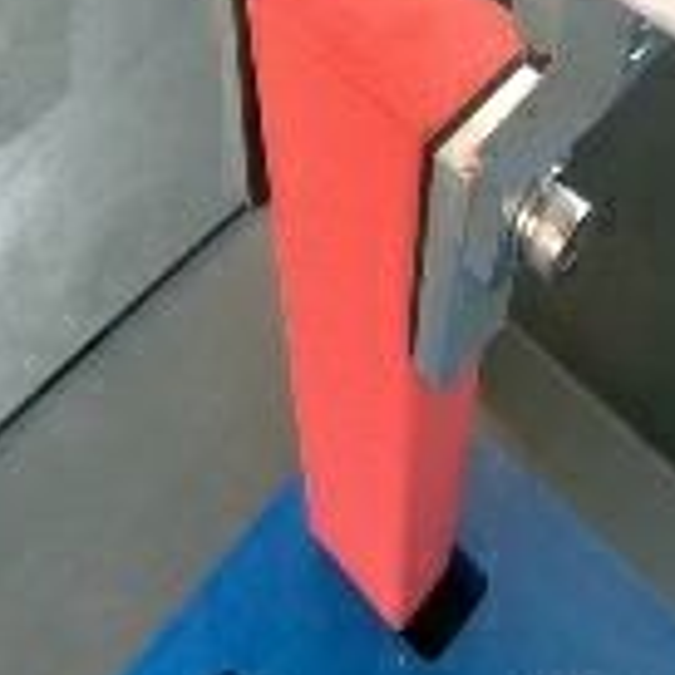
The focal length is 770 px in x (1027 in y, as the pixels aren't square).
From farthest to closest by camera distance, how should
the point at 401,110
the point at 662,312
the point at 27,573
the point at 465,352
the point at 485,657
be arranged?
the point at 27,573 → the point at 662,312 → the point at 485,657 → the point at 465,352 → the point at 401,110

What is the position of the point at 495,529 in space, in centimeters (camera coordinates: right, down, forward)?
(5.0, 4.6, 24.5)

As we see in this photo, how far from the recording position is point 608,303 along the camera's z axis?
0.305 meters

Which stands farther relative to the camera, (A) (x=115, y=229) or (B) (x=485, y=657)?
(A) (x=115, y=229)

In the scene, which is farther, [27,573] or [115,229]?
[115,229]

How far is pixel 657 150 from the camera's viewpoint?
0.895ft

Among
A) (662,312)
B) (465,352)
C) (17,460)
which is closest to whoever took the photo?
(465,352)

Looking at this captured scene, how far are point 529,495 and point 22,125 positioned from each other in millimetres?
268

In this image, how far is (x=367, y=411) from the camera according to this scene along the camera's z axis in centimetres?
16.8

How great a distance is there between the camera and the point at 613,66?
0.321ft

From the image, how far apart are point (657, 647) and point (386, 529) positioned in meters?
0.090

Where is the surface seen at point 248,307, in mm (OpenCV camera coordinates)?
(-43, -10, 371)

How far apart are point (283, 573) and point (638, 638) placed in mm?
109

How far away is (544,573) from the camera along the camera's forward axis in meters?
0.235

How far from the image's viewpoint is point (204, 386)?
1.158 feet

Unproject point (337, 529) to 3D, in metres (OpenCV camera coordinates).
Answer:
(0.000, 0.042, 0.220)

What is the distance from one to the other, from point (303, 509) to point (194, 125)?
194 mm

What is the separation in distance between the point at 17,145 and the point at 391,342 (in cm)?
28.2

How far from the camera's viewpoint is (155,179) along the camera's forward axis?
0.386 metres

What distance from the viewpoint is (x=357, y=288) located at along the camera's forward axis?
0.475ft

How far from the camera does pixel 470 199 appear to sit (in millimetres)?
110

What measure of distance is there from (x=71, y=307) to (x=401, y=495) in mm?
242

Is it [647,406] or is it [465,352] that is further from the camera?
[647,406]
